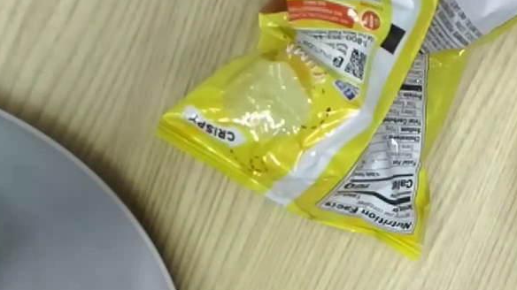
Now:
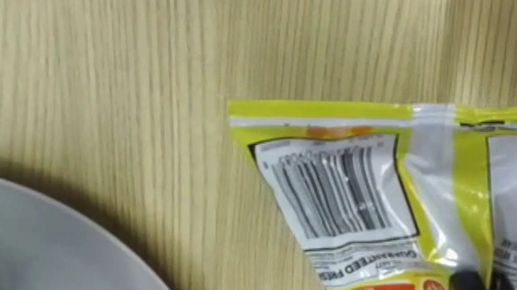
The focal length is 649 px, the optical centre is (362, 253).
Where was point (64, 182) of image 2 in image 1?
[103, 159]
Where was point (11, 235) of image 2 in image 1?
[25, 196]
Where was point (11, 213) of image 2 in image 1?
[35, 173]
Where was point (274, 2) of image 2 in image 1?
hidden
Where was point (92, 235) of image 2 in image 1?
[114, 220]
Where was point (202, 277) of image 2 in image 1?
out of view
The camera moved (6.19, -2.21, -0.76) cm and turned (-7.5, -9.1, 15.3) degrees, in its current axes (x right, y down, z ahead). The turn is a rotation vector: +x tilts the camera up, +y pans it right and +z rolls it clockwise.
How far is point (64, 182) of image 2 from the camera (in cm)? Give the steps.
Same point in image 1: (103, 159)
Lens distortion: small
Without the rotation = (103, 159) rotated by (7.5, 9.1, -15.3) degrees = (185, 135)
Shift in x = 185 − 64 = 121 px
Pixels from centre = 185 − 362 = -177 px
Depth = (focal length × move right − pixels from centre × move ahead) ÷ shift = (649 × 6.19 − (-177) × (-0.76)) ÷ 121 = (4017.31 − 134.52) ÷ 121 = 3882.79 ÷ 121 = 32.1 cm
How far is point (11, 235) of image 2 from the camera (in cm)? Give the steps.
Same point in image 1: (25, 196)
Lens distortion: small
Without the rotation = (25, 196) rotated by (7.5, 9.1, -15.3) degrees = (129, 190)
Shift in x = 129 − 11 = 118 px
Pixels from centre = 129 − 362 = -233 px
Depth = (focal length × move right − pixels from centre × move ahead) ÷ shift = (649 × 6.19 − (-233) × (-0.76)) ÷ 118 = (4017.31 − 177.08) ÷ 118 = 3840.23 ÷ 118 = 32.5 cm
